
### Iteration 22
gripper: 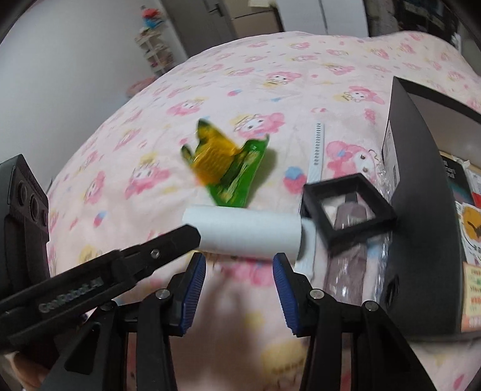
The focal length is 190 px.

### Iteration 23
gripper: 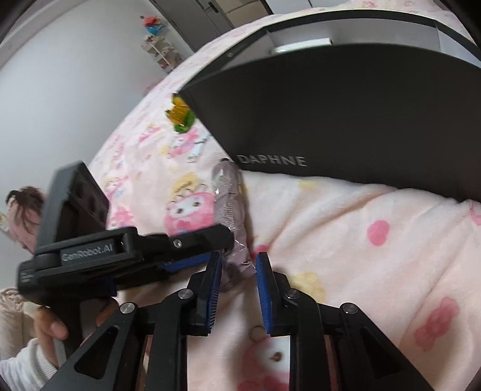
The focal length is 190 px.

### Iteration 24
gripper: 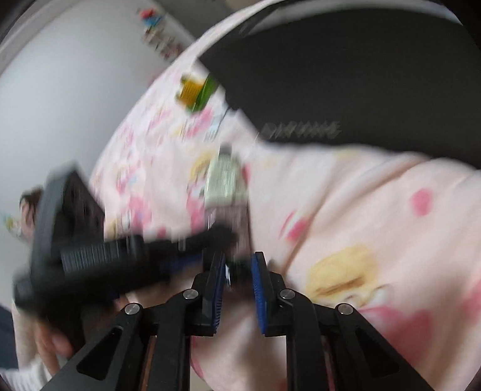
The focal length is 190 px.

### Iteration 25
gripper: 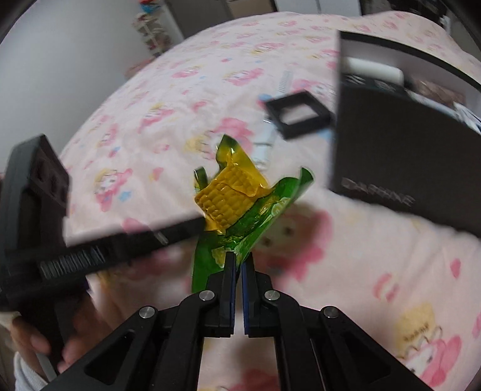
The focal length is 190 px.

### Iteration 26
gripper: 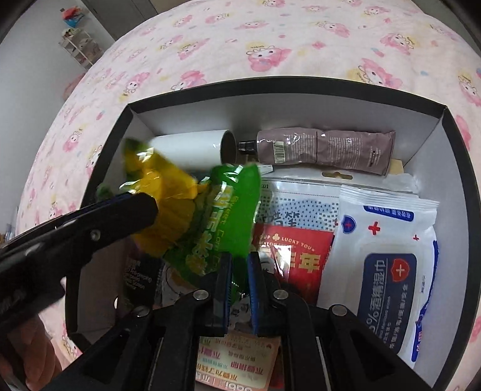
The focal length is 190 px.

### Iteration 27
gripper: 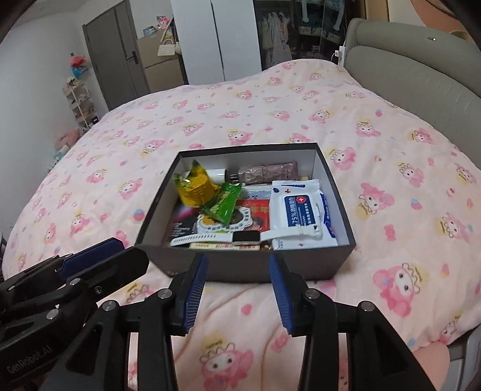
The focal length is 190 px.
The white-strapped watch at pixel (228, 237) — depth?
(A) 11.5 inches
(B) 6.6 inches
A
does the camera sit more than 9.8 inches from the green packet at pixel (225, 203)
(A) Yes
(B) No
A
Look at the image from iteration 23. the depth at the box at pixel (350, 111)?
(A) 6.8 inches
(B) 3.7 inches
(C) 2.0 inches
B
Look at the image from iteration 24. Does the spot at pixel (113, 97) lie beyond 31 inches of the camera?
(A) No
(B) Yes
B
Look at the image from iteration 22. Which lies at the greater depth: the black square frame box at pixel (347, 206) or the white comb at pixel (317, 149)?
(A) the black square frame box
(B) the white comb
B
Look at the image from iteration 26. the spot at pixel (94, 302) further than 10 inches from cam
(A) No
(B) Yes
A
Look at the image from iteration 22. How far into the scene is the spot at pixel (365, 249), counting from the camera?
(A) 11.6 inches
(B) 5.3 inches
B
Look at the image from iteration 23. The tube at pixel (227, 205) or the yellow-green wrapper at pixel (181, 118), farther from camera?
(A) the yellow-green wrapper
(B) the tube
A
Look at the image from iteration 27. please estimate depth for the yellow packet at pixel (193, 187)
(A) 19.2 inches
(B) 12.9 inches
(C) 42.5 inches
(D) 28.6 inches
B
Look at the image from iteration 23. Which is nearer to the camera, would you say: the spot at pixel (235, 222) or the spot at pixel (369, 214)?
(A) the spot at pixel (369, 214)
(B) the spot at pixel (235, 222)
A
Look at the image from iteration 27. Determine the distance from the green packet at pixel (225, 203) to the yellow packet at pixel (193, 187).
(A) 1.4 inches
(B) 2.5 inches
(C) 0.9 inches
B
